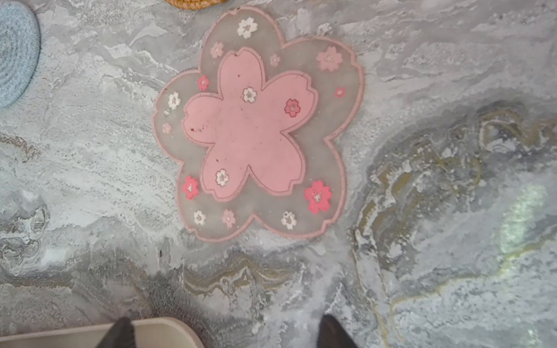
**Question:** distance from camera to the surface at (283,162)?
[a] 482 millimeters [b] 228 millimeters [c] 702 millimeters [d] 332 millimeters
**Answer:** [b]

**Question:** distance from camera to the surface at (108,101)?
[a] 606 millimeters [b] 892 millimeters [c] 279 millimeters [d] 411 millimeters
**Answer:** [c]

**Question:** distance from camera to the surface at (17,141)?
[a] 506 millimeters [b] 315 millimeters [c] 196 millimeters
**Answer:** [b]

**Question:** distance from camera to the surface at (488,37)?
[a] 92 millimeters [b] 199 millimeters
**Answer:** [b]

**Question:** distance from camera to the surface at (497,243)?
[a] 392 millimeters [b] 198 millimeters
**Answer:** [b]

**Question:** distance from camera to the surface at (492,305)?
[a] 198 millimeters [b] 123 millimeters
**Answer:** [a]

